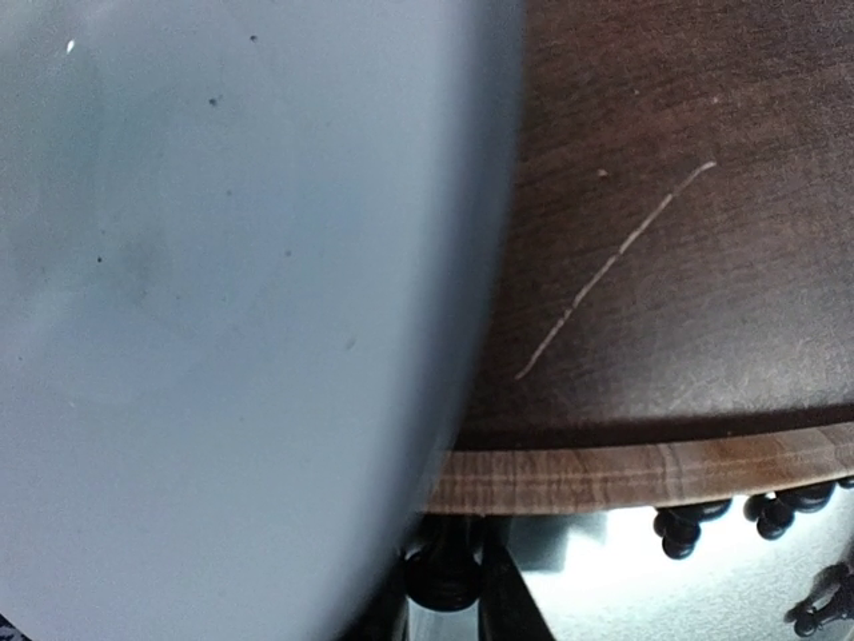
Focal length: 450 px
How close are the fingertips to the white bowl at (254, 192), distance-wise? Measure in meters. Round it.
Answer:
0.09 meters.
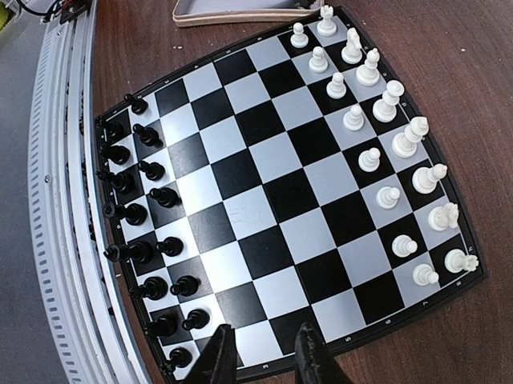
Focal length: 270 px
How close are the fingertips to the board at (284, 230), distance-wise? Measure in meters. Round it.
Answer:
0.10 meters.
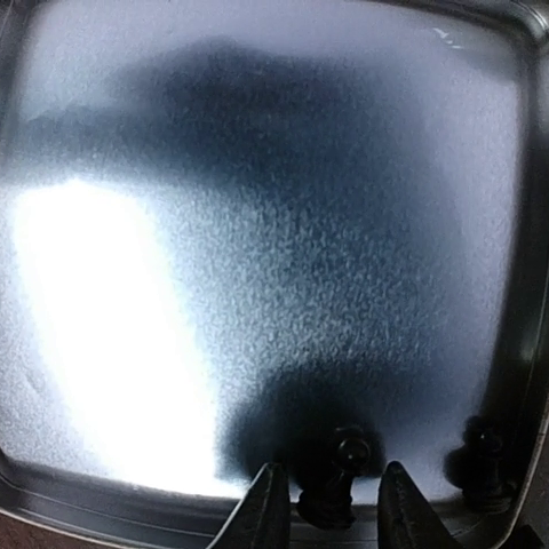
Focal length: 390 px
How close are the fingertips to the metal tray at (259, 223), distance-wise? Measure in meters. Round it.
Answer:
0.07 meters.
